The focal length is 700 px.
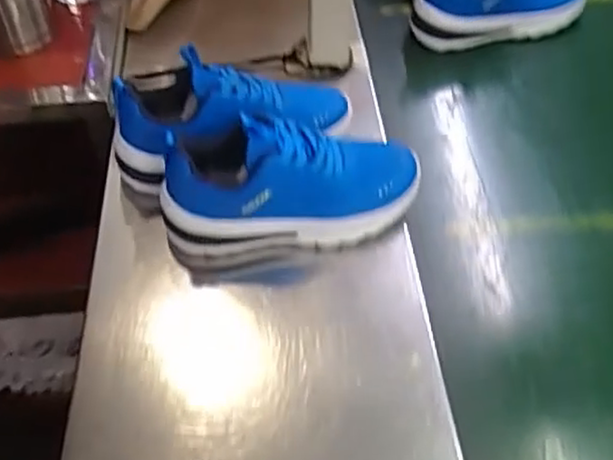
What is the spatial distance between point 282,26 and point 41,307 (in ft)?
1.886

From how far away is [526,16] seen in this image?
80.0cm

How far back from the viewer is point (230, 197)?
55.0 cm

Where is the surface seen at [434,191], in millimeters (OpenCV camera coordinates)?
(120, -38, 670)

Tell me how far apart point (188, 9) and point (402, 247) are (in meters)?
0.455

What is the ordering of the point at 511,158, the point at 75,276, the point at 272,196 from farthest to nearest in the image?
the point at 75,276, the point at 511,158, the point at 272,196

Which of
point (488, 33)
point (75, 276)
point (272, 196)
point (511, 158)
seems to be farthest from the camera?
point (75, 276)

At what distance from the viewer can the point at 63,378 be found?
1140mm

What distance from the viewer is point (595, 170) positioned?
687 millimetres

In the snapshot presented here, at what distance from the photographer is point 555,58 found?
0.802m

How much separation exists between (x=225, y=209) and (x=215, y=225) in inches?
0.62

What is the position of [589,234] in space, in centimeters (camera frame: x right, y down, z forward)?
(25.0, 0.1, 63.8)

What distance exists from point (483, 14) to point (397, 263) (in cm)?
36.5

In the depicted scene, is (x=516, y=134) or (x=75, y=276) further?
(x=75, y=276)

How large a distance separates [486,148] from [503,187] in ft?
0.182

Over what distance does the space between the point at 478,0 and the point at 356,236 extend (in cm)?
36.6

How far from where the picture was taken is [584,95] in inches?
29.57

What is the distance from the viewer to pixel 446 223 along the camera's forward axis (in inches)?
25.60

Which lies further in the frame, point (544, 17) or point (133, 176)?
point (544, 17)

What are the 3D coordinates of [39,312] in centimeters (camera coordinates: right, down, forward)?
(-41.2, 12.5, 107.2)

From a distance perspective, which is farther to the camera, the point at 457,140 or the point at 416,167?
the point at 457,140

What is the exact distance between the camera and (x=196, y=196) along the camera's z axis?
553 mm

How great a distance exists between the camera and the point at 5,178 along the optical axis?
3.150ft
